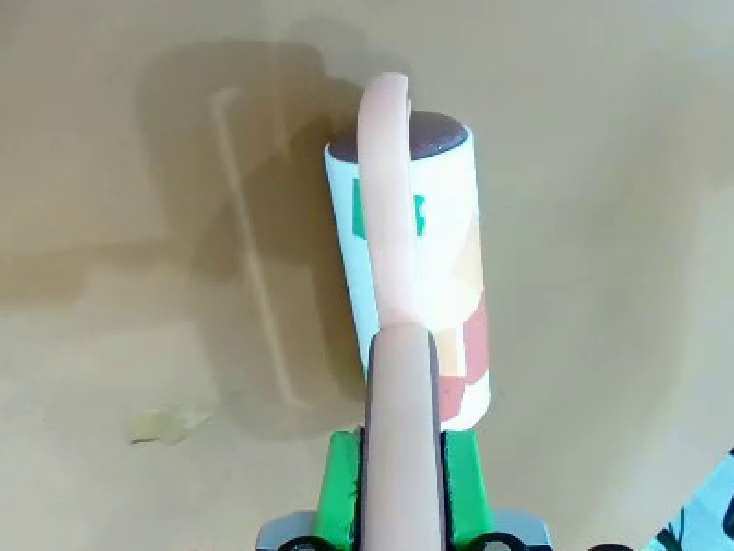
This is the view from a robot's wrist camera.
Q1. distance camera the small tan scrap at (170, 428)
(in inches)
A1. approximately 7.6 in

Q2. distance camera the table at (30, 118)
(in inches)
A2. approximately 5.6 in

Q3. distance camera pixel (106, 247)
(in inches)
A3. approximately 6.5 in

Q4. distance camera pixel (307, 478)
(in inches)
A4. approximately 9.2 in

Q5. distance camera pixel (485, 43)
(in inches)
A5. approximately 8.7 in

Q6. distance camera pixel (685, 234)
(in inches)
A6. approximately 14.5 in

